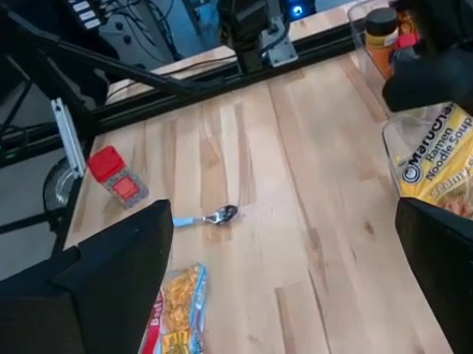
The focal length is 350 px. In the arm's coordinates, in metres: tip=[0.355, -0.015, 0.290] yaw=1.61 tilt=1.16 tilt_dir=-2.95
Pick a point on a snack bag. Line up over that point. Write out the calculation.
Snack bag: pixel (174, 330)
Where the gripper would land: below the image
Offset right in the image ≈ -0.189 m
Offset up in the image ≈ 0.062 m
Image right, in the arm's axes = (cos(yaw), sin(yaw)) = (cos(1.61), sin(1.61)) = (-0.039, 0.999)
Image up, in the arm's axes = (-sin(yaw), cos(yaw)) = (-0.999, -0.039)
Move = offset right × image right + offset up × image up = -0.189 × (-0.039, 0.999) + 0.062 × (-0.999, -0.039) = (-0.055, -0.191) m
Target = tip + move = (0.355, -0.015) + (-0.055, -0.191) = (0.300, -0.206) m
Length of the move = √((-0.055)² + (-0.191)²) = 0.199 m
Already lined up (within 0.02 m)? 0.199 ≥ 0.02, so no
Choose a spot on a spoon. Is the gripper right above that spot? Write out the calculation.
Spoon: pixel (220, 218)
Where the gripper would land: below the image
Offset right in the image ≈ -0.165 m
Offset up in the image ≈ 0.220 m
Image right, in the arm's axes = (cos(yaw), sin(yaw)) = (cos(1.61), sin(1.61)) = (-0.039, 0.999)
Image up, in the arm's axes = (-sin(yaw), cos(yaw)) = (-0.999, -0.039)
Move = offset right × image right + offset up × image up = -0.165 × (-0.039, 0.999) + 0.220 × (-0.999, -0.039) = (-0.213, -0.173) m
Target = tip + move = (0.355, -0.015) + (-0.213, -0.173) = (0.142, -0.188) m
Length of the move = √((-0.213)² + (-0.173)²) = 0.274 m
Lined up (within 0.02 m)? 0.274 ≥ 0.02, so no
